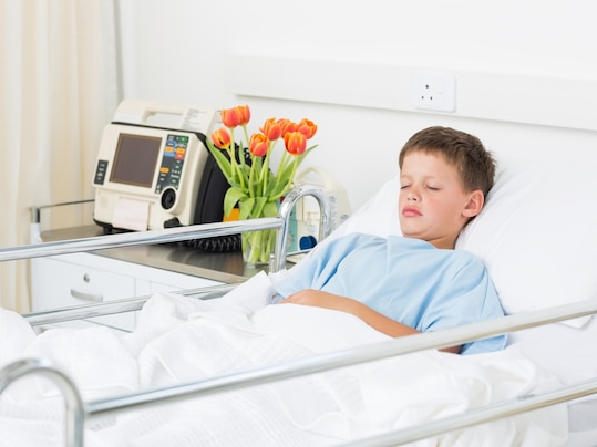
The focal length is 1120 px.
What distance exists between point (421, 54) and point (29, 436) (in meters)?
1.59

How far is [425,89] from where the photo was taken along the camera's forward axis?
2714 mm

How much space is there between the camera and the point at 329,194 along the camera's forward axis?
277cm

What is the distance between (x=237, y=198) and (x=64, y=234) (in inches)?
24.4

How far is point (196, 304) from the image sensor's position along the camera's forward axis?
212 centimetres

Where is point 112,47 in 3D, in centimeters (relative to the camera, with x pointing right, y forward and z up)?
(-57, 344, 54)

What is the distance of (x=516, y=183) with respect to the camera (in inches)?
88.1

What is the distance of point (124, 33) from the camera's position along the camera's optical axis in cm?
347

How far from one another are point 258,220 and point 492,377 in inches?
33.5

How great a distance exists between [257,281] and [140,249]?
716 millimetres

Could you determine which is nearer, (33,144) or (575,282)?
(575,282)

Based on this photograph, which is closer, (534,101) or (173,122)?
(534,101)

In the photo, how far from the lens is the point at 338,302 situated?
2.02 metres

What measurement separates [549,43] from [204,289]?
0.95 meters

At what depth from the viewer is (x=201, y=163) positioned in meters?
2.95

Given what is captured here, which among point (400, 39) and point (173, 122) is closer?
point (400, 39)

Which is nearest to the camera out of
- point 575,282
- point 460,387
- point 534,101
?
point 460,387

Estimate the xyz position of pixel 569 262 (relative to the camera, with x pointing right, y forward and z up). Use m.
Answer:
(0.48, 1.99, -0.07)

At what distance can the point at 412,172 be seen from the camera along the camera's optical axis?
2.25m

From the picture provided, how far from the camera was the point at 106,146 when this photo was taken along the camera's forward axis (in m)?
3.14

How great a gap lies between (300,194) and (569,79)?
0.64 metres

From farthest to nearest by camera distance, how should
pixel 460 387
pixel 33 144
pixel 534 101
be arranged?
pixel 33 144
pixel 534 101
pixel 460 387

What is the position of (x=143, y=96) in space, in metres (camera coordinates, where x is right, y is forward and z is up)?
(-0.48, 3.46, 0.39)
